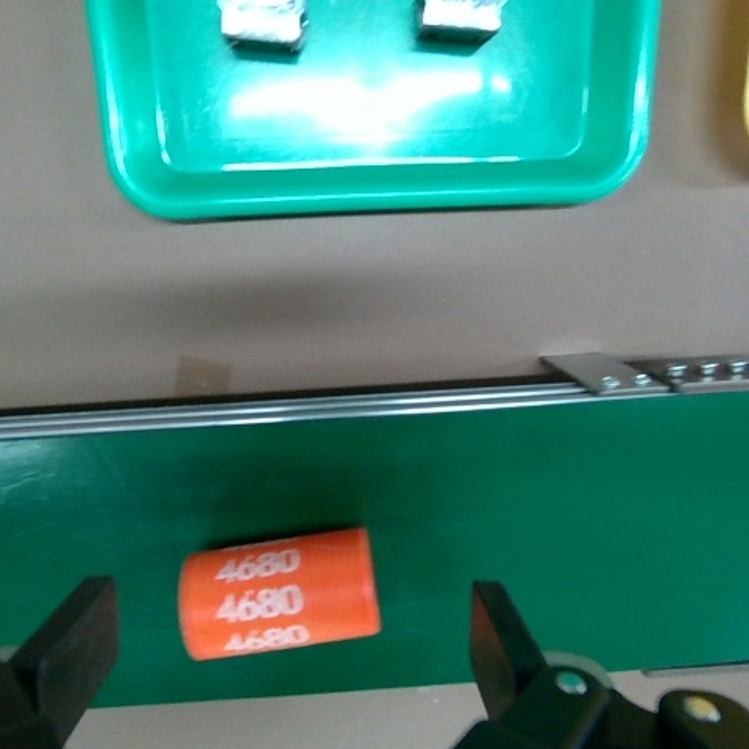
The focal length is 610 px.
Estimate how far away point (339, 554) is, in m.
0.261
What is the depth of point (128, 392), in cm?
33.2
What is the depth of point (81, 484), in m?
0.270
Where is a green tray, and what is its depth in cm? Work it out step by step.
Pixel: (378, 120)
Opposite edges: (102, 110), (648, 110)
Span in pixels = 648 - 102 = 546 px
True span ~ 25.0 cm
Depth = focal length * true span / span in pixels = 610 * 25.0 / 546 = 27.9 cm
